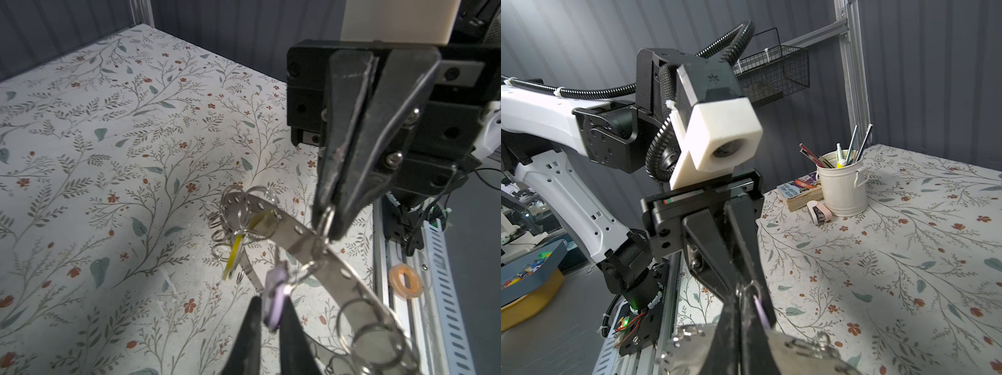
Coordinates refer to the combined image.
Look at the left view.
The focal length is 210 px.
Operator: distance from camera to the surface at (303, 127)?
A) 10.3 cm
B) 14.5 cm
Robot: B
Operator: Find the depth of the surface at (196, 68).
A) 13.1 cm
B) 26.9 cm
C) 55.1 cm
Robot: C
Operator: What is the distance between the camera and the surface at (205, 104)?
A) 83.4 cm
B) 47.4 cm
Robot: B
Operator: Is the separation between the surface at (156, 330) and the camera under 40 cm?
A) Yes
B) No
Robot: A
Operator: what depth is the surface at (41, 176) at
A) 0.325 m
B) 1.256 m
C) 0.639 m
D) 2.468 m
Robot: A
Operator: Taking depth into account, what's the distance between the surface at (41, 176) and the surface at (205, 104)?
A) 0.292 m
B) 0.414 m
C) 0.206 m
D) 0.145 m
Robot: A
